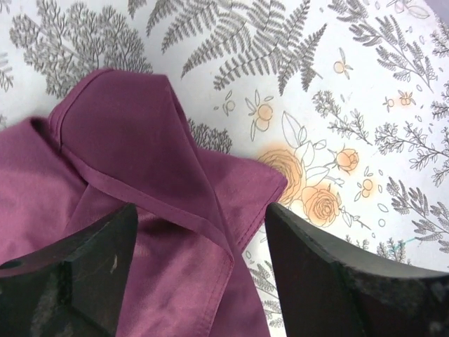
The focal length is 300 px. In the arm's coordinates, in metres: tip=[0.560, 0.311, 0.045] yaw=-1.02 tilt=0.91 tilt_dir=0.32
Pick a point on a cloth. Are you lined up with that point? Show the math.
Cloth: pixel (22, 186)
Where the gripper would land, going straight down: (193, 206)
Error right in the image: about -0.083 m
Error up in the image: about 0.011 m
Image right, in the arm's axes = (cos(yaw), sin(yaw)) = (cos(-1.02), sin(-1.02)) = (0.523, -0.852)
Image up, in the arm's axes = (-sin(yaw), cos(yaw)) = (0.852, 0.523)
Move = error right * image right + error up * image up = -0.083 * (0.523, -0.852) + 0.011 * (0.852, 0.523) = (-0.034, 0.076) m
Target = tip + move = (0.560, 0.311) + (-0.034, 0.076) = (0.526, 0.387) m
Distance to move = sqrt((-0.034)^2 + 0.076^2) = 0.083 m
Lined up (within 0.02 m)? 0.083 >= 0.02, so no
